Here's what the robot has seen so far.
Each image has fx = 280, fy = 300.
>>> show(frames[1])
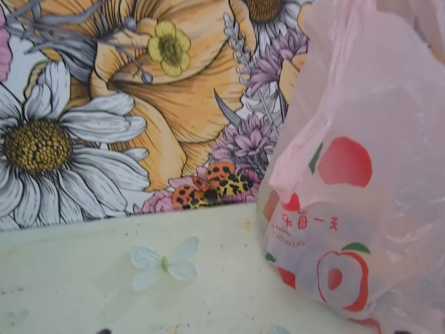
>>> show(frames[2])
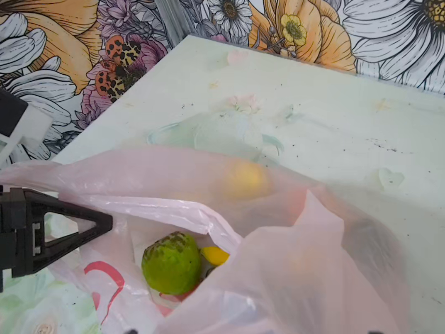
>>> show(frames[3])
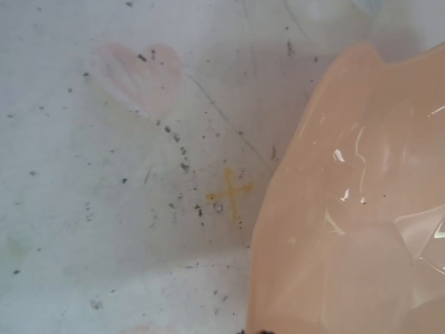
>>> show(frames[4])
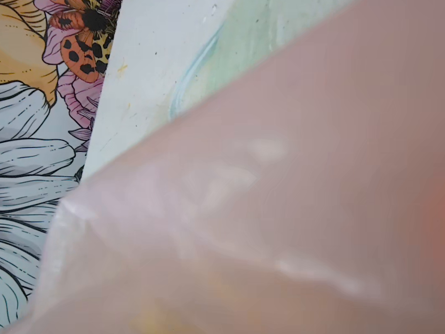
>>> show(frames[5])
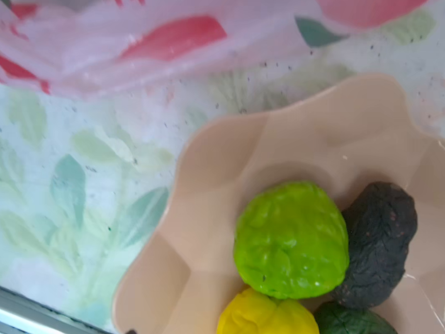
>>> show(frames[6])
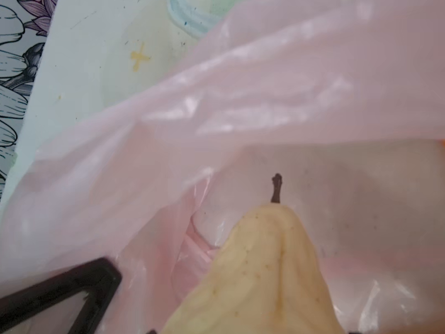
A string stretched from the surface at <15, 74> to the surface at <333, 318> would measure 45.2 cm.
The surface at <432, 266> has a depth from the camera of 12.0 cm.
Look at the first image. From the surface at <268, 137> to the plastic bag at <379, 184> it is 27.6 cm.
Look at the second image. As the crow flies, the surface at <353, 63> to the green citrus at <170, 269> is 47.4 cm.
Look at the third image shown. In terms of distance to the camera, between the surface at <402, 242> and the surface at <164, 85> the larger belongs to the surface at <402, 242>.
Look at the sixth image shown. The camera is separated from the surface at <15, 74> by 39.1 cm.
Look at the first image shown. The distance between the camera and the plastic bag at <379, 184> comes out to 21.9 cm.
